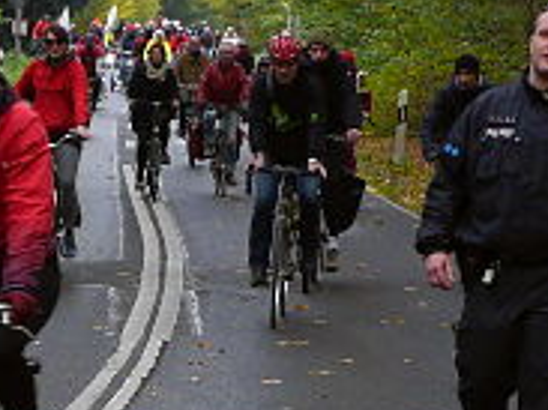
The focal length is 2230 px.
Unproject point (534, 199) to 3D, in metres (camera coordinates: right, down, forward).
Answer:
(1.04, -0.02, 9.27)

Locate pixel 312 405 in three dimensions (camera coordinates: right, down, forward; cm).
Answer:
(22, 116, 1302)

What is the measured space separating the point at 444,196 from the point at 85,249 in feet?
42.0

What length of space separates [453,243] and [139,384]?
4.44 m

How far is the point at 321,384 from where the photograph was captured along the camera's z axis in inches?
546

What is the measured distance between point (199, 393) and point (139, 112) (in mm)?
14593

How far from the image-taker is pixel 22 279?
23.7 feet

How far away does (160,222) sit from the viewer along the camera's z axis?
25352 millimetres

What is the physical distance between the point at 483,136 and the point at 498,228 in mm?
388

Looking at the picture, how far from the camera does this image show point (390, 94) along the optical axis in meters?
45.8

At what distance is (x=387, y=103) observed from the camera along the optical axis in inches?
1855

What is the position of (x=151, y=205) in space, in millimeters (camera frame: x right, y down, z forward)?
(-1520, -4, 27822)

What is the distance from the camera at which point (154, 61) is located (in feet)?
91.9

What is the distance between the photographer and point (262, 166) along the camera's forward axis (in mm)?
17327

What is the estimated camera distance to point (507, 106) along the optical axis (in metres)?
9.39

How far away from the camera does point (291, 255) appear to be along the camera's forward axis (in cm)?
1719
